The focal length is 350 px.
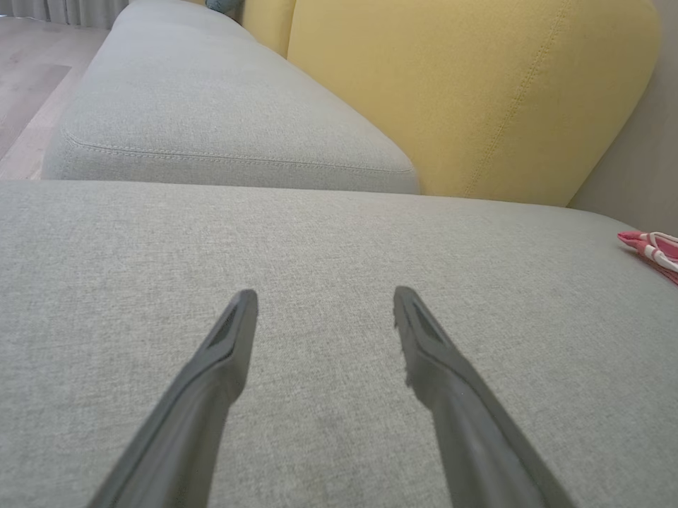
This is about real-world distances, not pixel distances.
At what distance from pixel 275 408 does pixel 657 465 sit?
189mm

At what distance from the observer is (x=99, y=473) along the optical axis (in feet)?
0.333

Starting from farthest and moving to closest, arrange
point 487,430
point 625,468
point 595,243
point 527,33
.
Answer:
point 527,33
point 595,243
point 625,468
point 487,430

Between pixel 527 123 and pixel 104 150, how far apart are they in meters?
0.593

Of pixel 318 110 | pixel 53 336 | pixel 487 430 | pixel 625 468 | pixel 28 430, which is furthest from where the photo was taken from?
pixel 318 110

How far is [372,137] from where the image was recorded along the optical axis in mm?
631

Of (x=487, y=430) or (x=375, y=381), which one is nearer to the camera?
(x=487, y=430)

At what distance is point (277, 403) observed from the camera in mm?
137

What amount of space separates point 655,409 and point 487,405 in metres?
0.205

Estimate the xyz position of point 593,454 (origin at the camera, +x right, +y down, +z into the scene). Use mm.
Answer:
(120, 94, 157)

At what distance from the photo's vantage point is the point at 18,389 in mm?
115

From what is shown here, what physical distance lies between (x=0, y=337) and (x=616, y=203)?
0.858m

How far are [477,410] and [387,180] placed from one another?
534mm

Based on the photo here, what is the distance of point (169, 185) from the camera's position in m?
0.293

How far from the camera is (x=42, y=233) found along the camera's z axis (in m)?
0.187

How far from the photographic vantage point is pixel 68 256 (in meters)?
0.176

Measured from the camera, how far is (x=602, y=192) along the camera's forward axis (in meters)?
0.680

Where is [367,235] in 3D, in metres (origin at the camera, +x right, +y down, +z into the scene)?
(0.022, -0.015, 0.272)

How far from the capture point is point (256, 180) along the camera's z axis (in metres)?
0.470

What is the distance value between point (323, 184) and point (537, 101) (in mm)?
343

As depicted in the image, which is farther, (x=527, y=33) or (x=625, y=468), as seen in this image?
(x=527, y=33)

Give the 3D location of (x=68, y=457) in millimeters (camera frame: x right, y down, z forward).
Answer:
(-89, 67, 103)

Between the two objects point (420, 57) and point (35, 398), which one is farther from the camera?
point (420, 57)
